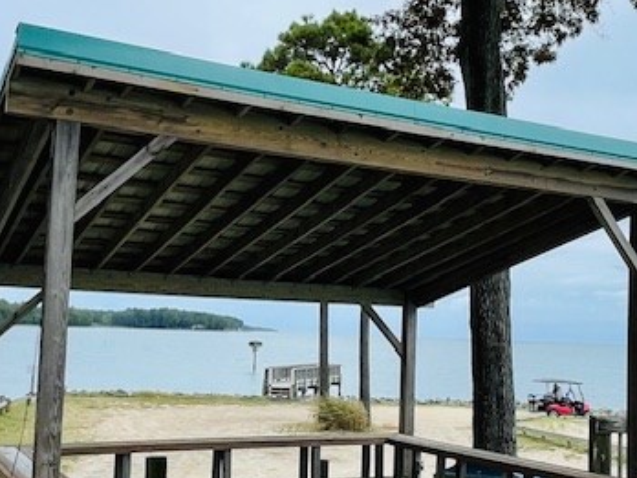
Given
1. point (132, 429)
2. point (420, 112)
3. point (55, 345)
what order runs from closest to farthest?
point (55, 345)
point (420, 112)
point (132, 429)

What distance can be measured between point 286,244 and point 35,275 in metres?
2.26

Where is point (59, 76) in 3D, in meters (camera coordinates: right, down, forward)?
(-1.29, -0.81, 3.95)

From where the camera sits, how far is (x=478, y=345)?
27.3 ft

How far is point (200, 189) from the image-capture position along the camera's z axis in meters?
6.03

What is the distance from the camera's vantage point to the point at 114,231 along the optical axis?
6.60m

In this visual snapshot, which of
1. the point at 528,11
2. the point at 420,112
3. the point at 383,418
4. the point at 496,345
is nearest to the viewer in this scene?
the point at 420,112

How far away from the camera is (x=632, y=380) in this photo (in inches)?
238

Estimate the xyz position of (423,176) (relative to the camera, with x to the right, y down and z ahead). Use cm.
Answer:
(77, -45, 572)

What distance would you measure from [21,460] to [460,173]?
380 centimetres

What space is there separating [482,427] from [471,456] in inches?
57.7

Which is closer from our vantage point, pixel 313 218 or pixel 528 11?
pixel 313 218

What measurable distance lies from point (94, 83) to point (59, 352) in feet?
4.50

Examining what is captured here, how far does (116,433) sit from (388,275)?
6472 millimetres

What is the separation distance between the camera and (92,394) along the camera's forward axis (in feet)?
70.0

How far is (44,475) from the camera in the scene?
389cm

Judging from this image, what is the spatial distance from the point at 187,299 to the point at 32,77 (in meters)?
4.58

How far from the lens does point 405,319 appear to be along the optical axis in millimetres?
8637

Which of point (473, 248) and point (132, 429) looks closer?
point (473, 248)

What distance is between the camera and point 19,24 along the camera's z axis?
3.70 m

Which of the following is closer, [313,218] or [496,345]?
[313,218]

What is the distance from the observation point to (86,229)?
6434mm

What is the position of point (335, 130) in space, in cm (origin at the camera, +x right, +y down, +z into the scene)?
(11, -66, 486)
